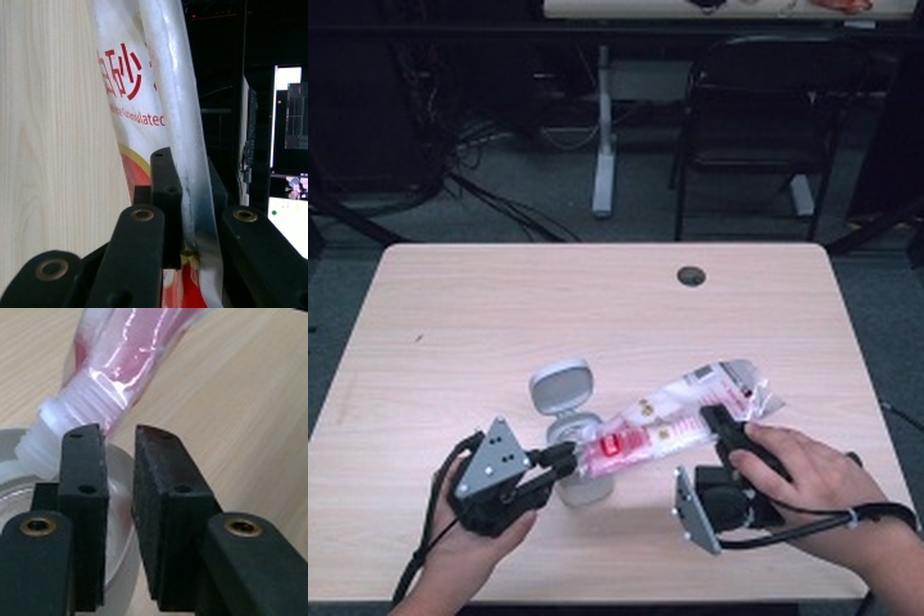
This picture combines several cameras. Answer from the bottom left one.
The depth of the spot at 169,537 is 3 inches.
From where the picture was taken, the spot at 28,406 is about 13 inches away.
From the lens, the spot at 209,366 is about 16 inches away.
